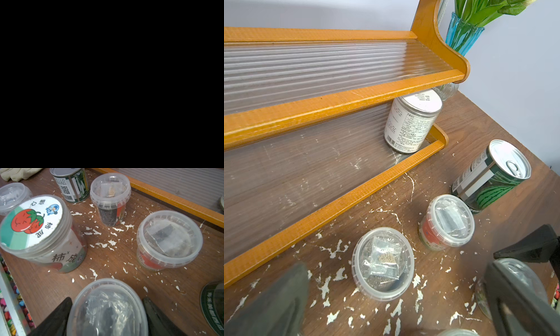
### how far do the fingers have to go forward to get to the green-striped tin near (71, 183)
181 mm

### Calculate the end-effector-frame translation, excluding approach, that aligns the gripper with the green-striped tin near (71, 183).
78 mm left, then 116 mm up

